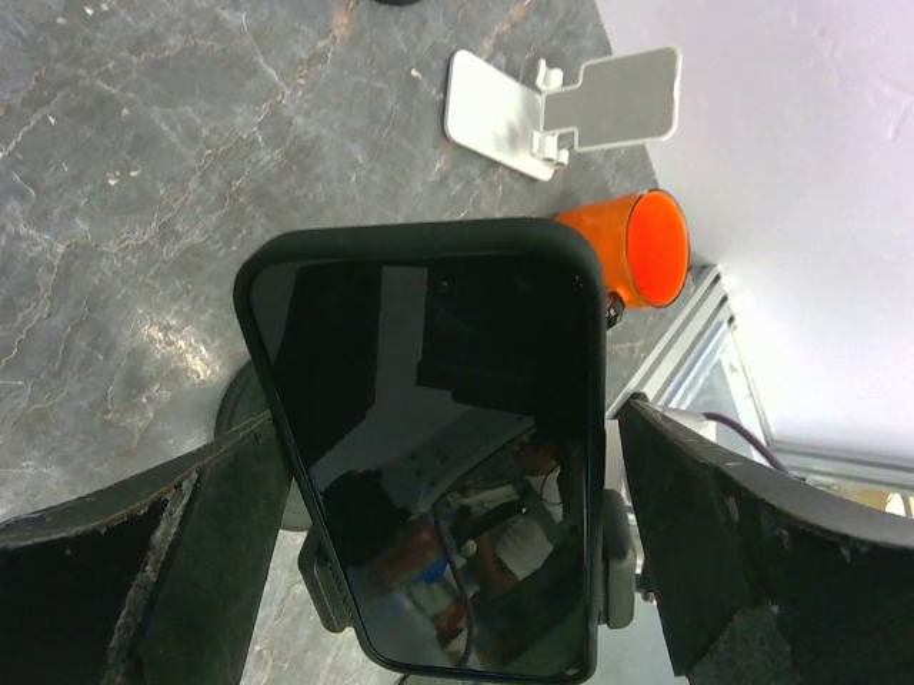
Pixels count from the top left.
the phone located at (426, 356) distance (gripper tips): 4cm
